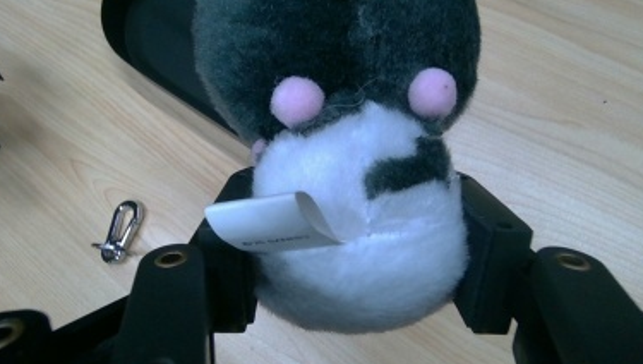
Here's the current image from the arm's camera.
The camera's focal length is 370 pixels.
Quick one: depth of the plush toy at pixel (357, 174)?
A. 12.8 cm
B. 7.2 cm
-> B. 7.2 cm
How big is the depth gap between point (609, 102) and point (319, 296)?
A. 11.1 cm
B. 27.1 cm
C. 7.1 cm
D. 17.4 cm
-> D. 17.4 cm
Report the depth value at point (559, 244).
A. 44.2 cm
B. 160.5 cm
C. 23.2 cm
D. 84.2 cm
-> C. 23.2 cm
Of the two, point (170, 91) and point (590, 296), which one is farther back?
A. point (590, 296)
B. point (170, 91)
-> B. point (170, 91)
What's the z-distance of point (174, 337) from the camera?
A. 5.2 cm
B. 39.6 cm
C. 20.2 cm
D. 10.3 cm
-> A. 5.2 cm
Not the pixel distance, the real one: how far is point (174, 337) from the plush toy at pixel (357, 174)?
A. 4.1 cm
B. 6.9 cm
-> A. 4.1 cm
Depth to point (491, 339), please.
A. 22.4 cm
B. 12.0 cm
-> A. 22.4 cm
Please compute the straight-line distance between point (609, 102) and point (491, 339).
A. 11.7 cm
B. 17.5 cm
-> B. 17.5 cm
